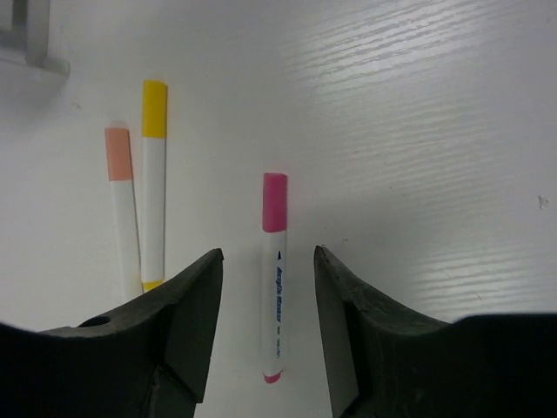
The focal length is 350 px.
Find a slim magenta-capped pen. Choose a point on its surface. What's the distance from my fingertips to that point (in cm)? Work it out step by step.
Where the fingertips would meet: at (268, 256), depth ≈ 14.9 cm
Slim magenta-capped pen: at (273, 287), depth ≈ 19.3 cm
Forward = object depth - fingertip depth = 19.3 - 14.9 = 4.4 cm
Right of the fingertips ≈ 0.2 cm
Down from the fingertips ≈ 2.3 cm
Straight-line distance = √(forward² + right² + down²) = √(4.4² + 0.2² + 2.3²) = 5.0 cm
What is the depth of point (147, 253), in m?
0.205
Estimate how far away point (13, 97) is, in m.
0.211
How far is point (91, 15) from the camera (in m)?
0.188
